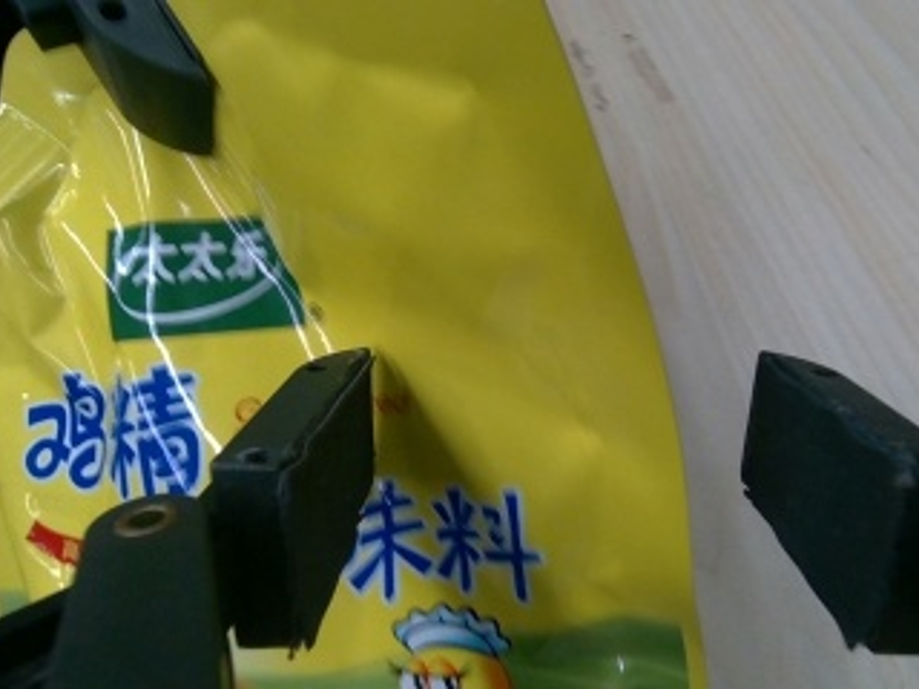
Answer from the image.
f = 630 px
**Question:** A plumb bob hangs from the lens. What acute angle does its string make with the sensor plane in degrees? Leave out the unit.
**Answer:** 57

